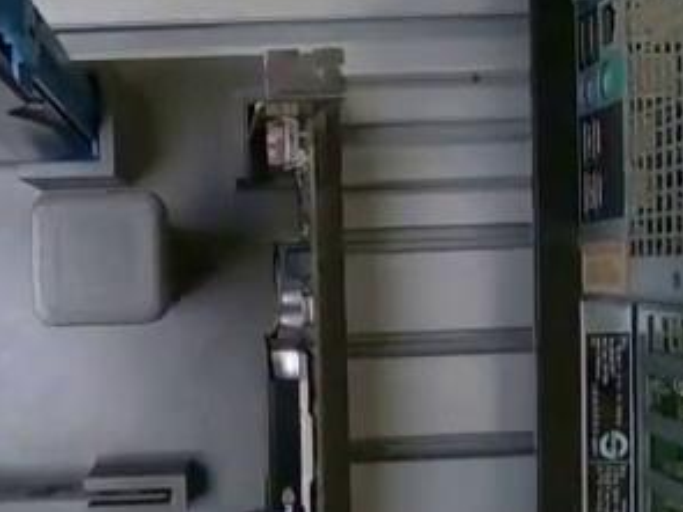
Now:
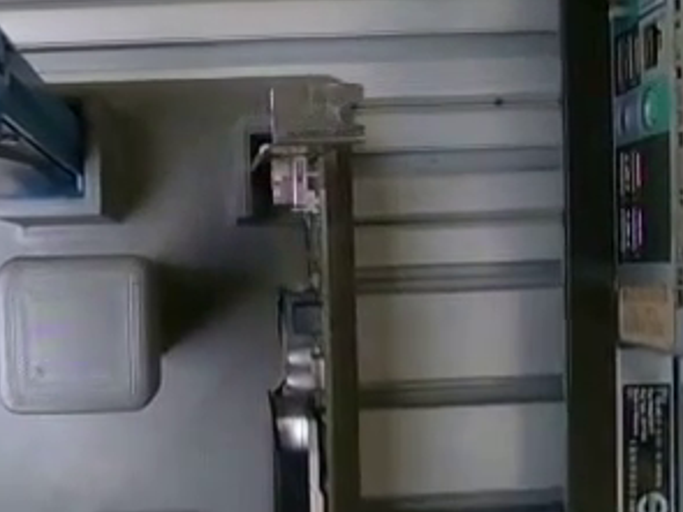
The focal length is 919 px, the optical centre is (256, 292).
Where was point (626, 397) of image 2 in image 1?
[589, 344]
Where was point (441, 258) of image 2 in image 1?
[422, 221]
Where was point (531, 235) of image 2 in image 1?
[504, 199]
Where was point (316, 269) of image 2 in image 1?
[306, 221]
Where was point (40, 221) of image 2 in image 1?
[59, 183]
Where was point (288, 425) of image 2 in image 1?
[281, 357]
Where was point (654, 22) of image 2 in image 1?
[610, 2]
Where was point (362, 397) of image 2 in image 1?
[350, 347]
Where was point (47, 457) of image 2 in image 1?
[64, 400]
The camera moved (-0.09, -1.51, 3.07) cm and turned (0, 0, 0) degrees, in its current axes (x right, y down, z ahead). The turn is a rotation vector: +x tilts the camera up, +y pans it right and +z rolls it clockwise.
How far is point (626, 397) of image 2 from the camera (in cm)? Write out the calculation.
In image 1: (589, 344)
Lens distortion: small
Without the rotation = (589, 344) rotated by (0, 0, 0) degrees = (589, 344)
Parallax in y = 344 − 397 = -53 px
Pixels from centre = 344 − 292 = 52 px
Depth = (focal length × move down − pixels from centre × move ahead) ÷ parallax = (919 × (-1.51) − 52 × 3.07) ÷ (-53) = (-1387.69 − 159.64) ÷ (-53) = -1547.33 ÷ (-53) = 29.2 cm
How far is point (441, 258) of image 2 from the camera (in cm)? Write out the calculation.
In image 1: (422, 221)
Lens distortion: small
Without the rotation = (422, 221) rotated by (0, 0, 0) degrees = (422, 221)
Parallax in y = 221 − 258 = -37 px
Pixels from centre = 221 − 292 = -71 px
Depth = (focal length × move down − pixels from centre × move ahead) ÷ parallax = (919 × (-1.51) − (-71) × 3.07) ÷ (-37) = (-1387.69 − (-217.97)) ÷ (-37) = -1169.72 ÷ (-37) = 31.6 cm
